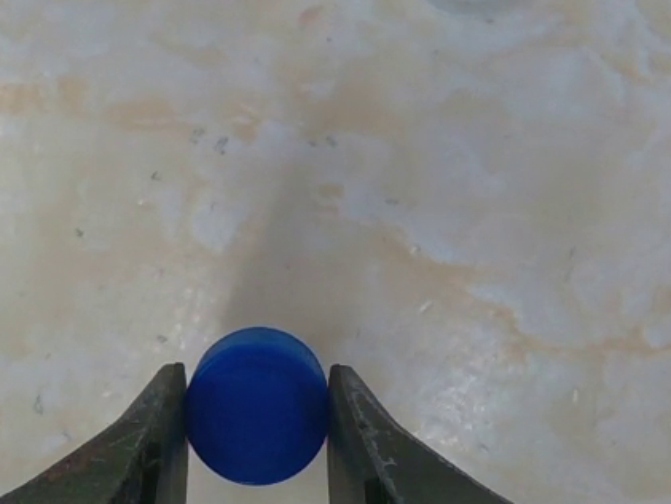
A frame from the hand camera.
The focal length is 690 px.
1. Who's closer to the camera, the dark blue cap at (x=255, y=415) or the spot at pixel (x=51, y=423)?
The dark blue cap at (x=255, y=415)
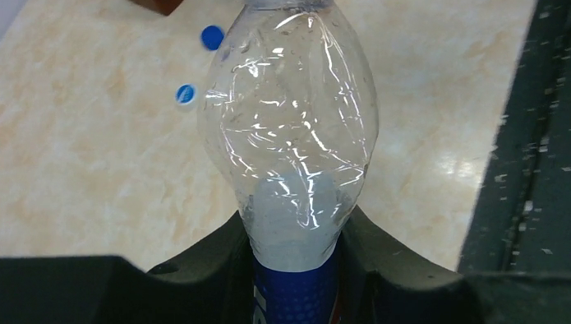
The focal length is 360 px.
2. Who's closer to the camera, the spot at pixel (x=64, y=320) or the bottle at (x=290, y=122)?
The spot at pixel (x=64, y=320)
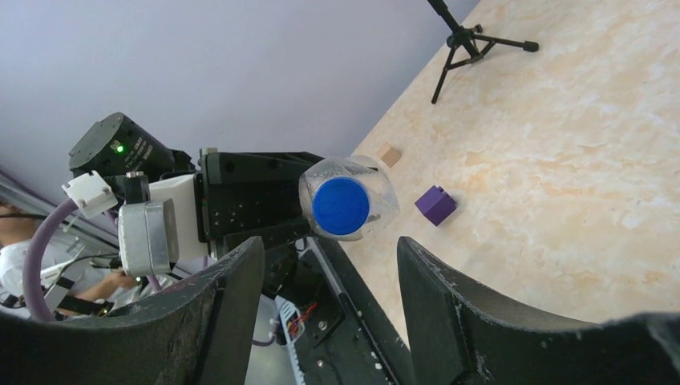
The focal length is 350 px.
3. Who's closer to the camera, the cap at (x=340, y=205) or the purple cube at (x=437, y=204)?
The cap
